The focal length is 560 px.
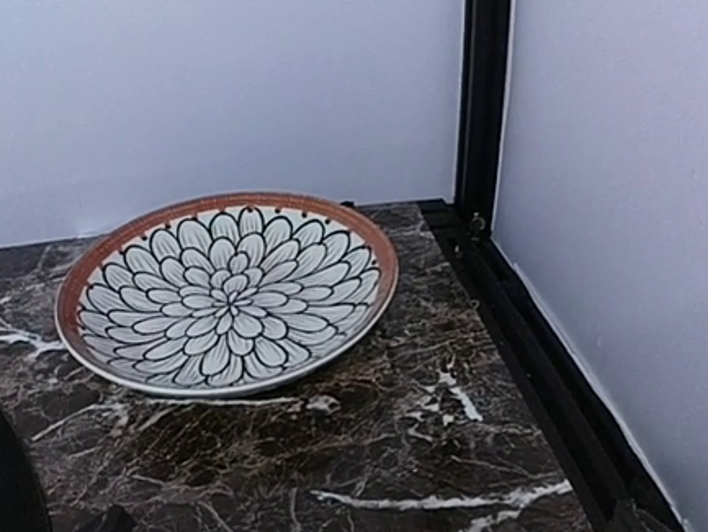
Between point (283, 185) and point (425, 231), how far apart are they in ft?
0.46

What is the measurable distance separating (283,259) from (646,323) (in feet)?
0.76

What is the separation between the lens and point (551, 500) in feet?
0.73

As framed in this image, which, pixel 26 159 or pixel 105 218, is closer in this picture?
pixel 26 159

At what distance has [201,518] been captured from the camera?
0.22 metres

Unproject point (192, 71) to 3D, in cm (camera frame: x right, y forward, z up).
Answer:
(-13.1, 42.1, 15.6)

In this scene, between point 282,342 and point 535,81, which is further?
point 535,81

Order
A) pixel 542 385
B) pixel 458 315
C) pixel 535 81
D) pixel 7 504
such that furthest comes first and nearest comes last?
pixel 535 81
pixel 458 315
pixel 542 385
pixel 7 504

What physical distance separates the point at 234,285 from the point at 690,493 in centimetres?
29.4

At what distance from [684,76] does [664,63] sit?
1.7 centimetres

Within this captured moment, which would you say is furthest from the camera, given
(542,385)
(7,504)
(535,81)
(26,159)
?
(26,159)

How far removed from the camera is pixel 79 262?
0.33 meters

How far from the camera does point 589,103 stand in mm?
317

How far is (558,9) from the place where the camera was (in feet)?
1.09

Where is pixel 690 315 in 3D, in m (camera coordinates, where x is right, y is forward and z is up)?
(0.170, 0.247, -0.025)

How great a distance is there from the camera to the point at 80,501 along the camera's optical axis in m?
0.22

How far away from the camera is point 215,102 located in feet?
1.44

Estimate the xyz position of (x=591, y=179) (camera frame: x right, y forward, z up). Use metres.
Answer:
(0.149, 0.329, 0.055)

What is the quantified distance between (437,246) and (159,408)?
0.23 metres

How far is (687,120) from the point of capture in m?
0.24

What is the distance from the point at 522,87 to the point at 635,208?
0.15 meters

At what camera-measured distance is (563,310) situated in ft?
1.23

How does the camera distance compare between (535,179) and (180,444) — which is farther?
(535,179)
